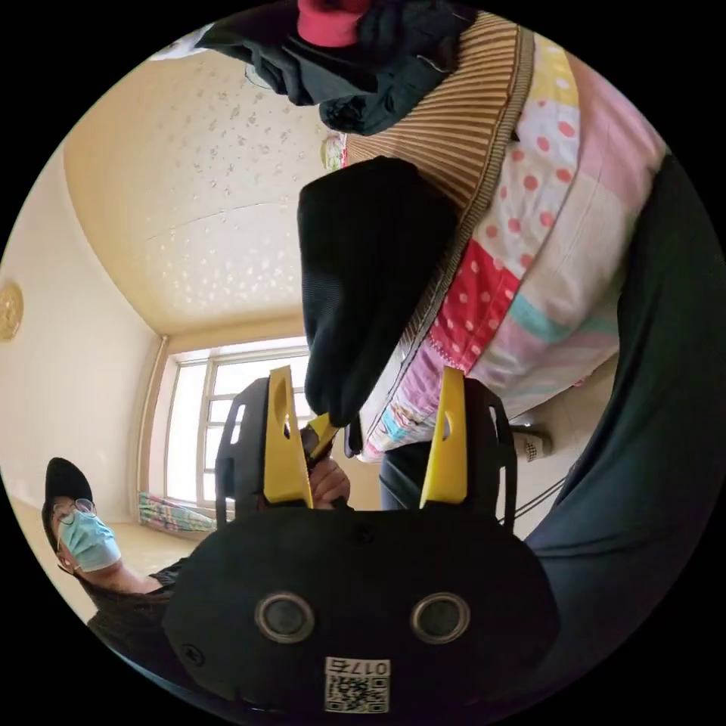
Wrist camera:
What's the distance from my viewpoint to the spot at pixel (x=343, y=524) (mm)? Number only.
46
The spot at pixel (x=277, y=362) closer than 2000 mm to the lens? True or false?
False.
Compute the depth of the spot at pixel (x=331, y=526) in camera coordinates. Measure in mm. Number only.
46
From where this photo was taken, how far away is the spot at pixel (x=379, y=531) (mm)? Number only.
45
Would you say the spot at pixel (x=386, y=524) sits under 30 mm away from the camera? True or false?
False.
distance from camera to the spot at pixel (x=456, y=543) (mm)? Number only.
41
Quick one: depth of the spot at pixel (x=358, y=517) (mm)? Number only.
48
